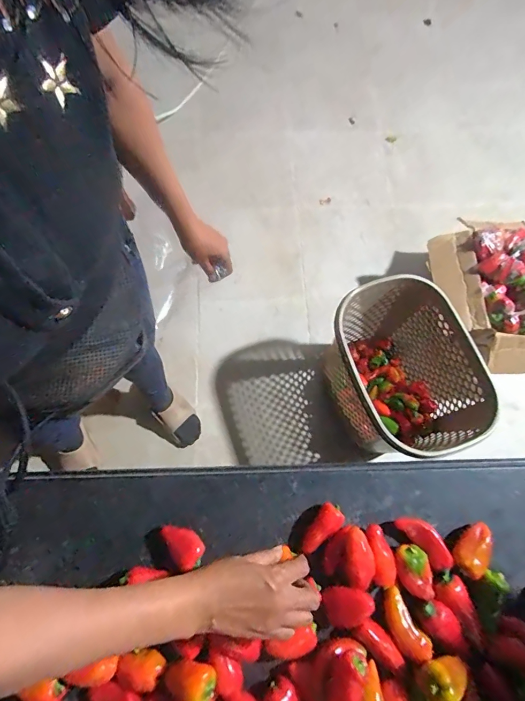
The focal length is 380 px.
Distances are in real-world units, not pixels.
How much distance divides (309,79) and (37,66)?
6.197 feet

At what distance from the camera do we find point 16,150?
0.644 feet

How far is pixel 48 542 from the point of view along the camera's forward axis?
0.46 meters

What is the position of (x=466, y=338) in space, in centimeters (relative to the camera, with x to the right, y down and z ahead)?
(50.6, -3.0, 94.0)

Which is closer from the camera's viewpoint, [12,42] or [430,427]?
[12,42]

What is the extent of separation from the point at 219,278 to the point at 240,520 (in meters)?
0.41

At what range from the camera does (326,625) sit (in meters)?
0.44

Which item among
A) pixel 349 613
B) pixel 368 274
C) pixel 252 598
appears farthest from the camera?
pixel 368 274

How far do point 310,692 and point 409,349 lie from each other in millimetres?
951

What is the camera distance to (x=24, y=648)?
270 mm

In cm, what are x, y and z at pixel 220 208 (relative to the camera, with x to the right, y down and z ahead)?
(-17.0, -58.0, 155.2)

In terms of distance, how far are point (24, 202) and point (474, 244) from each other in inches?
47.95

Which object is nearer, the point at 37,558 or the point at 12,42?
the point at 12,42

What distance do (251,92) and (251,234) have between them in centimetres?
67.8

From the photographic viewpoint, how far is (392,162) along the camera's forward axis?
63.50 inches

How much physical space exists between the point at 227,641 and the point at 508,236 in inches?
49.38

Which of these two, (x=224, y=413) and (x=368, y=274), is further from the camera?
(x=368, y=274)

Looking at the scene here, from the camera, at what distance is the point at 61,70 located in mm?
198

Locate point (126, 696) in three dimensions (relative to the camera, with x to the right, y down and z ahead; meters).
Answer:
(-0.152, 0.387, 0.411)

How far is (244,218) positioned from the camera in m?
1.53

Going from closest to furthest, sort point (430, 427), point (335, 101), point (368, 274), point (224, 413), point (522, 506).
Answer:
1. point (522, 506)
2. point (430, 427)
3. point (224, 413)
4. point (368, 274)
5. point (335, 101)

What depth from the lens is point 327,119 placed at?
1647mm

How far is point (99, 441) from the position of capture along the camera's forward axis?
1229 mm
